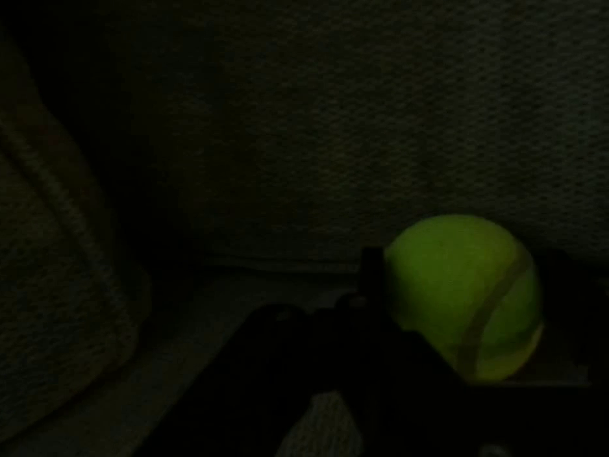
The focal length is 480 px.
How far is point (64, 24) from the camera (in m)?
0.200
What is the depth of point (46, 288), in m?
0.166
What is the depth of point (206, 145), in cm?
19.9
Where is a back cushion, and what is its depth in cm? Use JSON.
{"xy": [290, 118], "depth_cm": 18.2}
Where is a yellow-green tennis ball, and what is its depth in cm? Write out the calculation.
Location: (463, 287)
Edges: (400, 235), (535, 345)
Size in the image = √((535 − 400)² + (345 − 235)²) = 174 px
Real size ≈ 5.7 cm
Depth = focal length × real size ÷ size in the image = 480 × 5.7 ÷ 174 = 15.7 cm
